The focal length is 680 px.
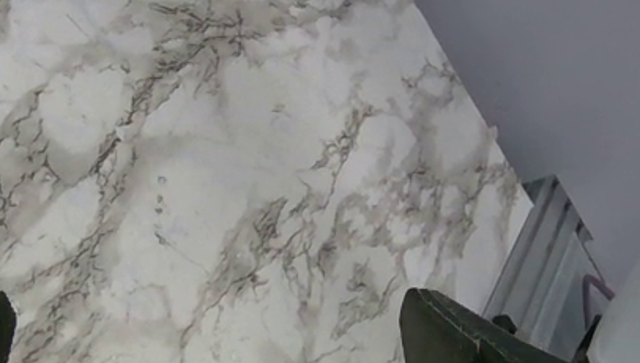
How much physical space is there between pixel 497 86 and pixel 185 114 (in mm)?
413

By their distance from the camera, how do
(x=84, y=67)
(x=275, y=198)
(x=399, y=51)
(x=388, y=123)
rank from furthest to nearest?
(x=399, y=51)
(x=388, y=123)
(x=275, y=198)
(x=84, y=67)

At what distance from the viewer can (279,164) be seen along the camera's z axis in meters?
0.479

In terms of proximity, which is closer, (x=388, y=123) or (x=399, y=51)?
(x=388, y=123)

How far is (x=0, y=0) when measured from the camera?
1.166 ft

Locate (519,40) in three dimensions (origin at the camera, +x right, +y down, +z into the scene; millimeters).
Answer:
(192, -137, 703)

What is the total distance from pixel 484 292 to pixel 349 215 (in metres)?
0.181

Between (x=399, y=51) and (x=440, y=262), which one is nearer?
(x=440, y=262)

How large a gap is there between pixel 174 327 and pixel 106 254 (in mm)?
57

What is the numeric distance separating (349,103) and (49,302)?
0.303 m

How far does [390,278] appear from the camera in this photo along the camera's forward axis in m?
0.533

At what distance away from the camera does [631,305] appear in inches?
16.91

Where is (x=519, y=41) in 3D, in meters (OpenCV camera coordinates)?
(0.192, -0.135, 0.704)

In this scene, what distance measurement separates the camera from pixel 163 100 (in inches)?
16.48

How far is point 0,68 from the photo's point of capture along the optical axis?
344 millimetres

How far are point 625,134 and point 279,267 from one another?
431 millimetres

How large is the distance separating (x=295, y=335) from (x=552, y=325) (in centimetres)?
34.8

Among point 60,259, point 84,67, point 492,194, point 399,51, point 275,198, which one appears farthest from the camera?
point 492,194

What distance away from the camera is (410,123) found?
61.2 cm

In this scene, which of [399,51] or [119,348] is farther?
[399,51]

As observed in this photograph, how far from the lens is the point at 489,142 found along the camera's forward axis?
2.322 feet

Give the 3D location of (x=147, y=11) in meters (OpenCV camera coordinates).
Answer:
(-0.110, -0.107, 0.428)

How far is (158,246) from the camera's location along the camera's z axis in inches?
15.17
